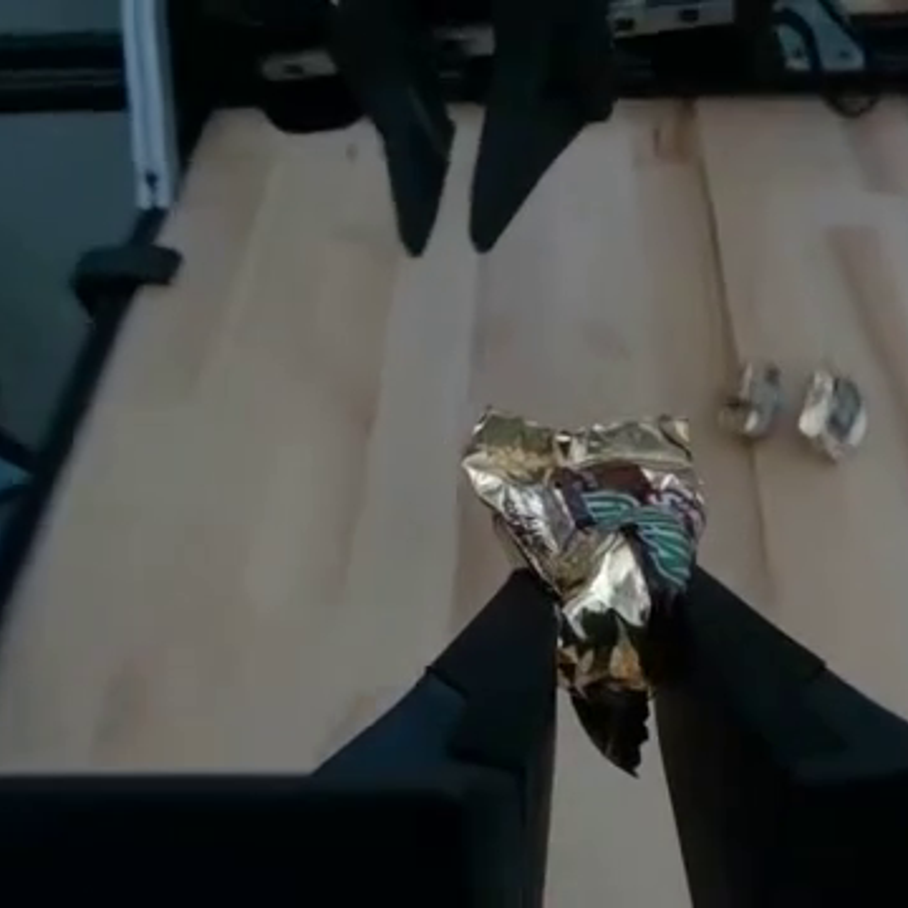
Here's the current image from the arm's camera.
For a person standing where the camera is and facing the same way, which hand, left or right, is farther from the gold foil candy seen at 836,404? left
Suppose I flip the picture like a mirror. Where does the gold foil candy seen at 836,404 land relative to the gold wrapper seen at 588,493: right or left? left
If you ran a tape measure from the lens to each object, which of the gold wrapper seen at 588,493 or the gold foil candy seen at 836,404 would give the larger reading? the gold foil candy
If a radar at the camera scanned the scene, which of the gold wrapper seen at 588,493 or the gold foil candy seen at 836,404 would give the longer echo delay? the gold foil candy
